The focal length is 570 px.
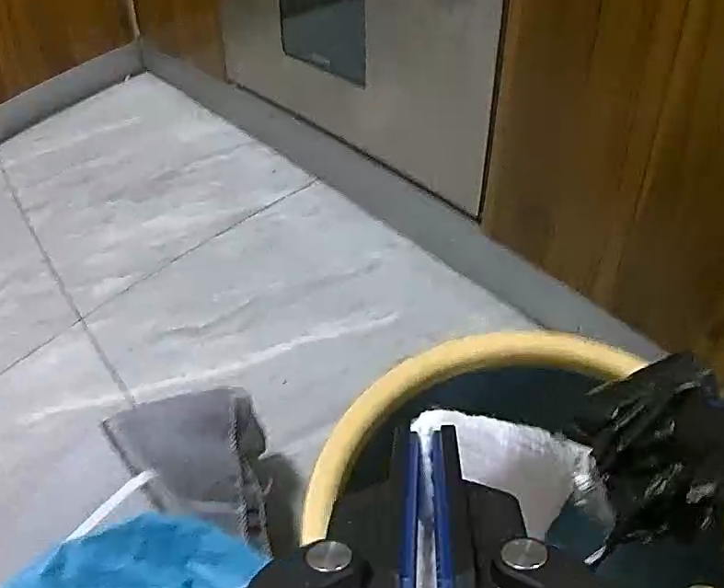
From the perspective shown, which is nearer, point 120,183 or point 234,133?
point 120,183

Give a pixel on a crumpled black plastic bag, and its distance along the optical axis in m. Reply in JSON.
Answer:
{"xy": [667, 443], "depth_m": 0.200}

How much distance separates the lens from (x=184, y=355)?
69.6 centimetres

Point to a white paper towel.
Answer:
(520, 456)

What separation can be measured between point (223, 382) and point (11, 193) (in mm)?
725

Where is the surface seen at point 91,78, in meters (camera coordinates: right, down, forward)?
(-0.693, -0.540, 1.242)

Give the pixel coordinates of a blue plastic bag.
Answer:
[124,581]

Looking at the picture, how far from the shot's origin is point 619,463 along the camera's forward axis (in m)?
0.210

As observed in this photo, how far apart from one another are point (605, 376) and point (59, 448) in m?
0.606

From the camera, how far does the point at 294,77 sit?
0.822m

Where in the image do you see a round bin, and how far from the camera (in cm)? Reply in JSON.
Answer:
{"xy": [354, 433], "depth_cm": 31.2}

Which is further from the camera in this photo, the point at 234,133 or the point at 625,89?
the point at 234,133

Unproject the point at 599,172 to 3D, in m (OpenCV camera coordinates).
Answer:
(0.225, -0.118, 0.500)

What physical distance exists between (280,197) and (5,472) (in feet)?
1.943

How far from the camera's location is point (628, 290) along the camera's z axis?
1.773 feet

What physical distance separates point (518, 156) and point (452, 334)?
0.242m

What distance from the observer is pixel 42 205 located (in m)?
0.954

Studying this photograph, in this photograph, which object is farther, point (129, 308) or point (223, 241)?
point (223, 241)

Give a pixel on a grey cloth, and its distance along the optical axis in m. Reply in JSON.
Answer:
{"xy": [198, 452], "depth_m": 0.405}

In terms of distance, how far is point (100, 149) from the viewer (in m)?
1.076

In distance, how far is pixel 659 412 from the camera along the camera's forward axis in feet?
0.667

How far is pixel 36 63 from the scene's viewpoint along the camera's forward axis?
110.9cm
